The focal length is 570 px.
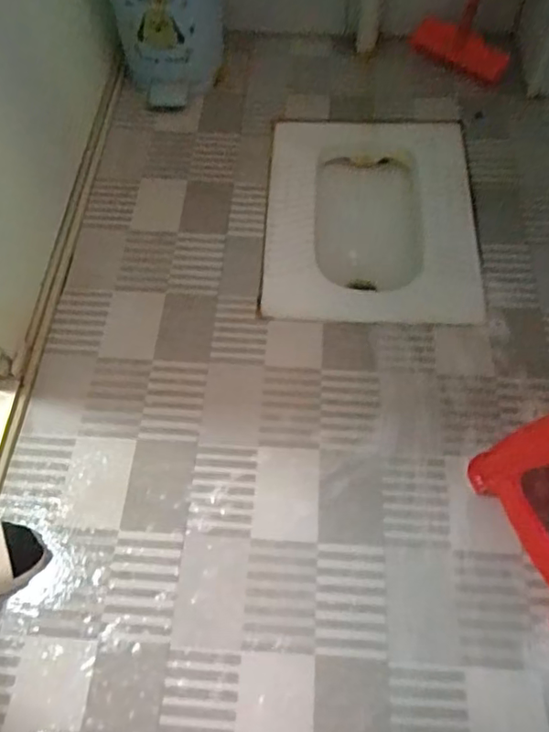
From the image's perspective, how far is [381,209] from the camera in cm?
132.4

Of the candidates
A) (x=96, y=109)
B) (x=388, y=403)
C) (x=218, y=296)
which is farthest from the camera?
(x=96, y=109)

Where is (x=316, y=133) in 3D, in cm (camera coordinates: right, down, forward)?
(9.5, -53.3, 129.8)

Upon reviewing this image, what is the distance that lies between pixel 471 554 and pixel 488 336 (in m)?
0.40

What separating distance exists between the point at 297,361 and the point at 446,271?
35.4 centimetres

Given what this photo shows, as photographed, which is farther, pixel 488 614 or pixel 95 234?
pixel 95 234

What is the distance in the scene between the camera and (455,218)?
117.6cm

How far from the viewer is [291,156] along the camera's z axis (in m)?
1.28

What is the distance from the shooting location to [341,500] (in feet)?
2.90

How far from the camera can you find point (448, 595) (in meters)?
0.81

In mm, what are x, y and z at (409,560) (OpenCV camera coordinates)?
(199, 286, 835)

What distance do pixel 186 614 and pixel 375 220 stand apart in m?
0.95

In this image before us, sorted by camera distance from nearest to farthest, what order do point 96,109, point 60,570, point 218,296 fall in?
1. point 60,570
2. point 218,296
3. point 96,109

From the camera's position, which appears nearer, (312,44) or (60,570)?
(60,570)

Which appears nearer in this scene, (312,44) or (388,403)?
(388,403)

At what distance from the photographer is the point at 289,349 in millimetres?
1025

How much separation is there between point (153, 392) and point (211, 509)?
0.759 ft

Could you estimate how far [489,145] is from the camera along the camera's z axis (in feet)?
4.09

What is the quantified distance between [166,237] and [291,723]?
2.844 feet

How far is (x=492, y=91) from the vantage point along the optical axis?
1.35 m

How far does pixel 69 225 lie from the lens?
3.609ft

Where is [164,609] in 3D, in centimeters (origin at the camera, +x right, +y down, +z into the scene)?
(-15.6, 34.6, 80.4)

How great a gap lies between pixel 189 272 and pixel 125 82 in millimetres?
594
